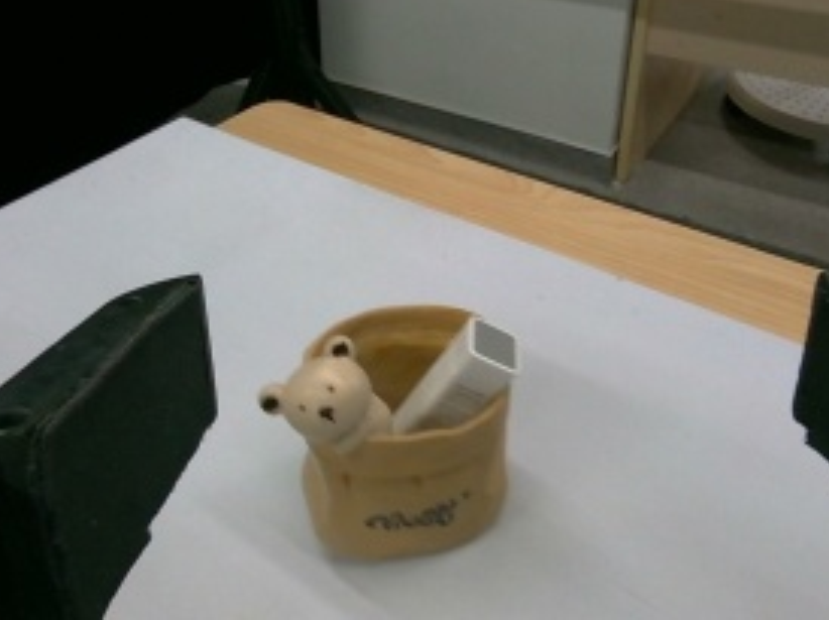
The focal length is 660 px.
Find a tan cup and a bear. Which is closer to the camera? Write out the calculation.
Tan cup: at (406, 497), depth ≈ 22.9 cm
Bear: at (328, 403), depth ≈ 19.8 cm
Compare the depths: 19.8 < 22.9
Answer: bear
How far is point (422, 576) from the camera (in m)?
0.25
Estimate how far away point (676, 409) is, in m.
0.31
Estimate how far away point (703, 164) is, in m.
1.62
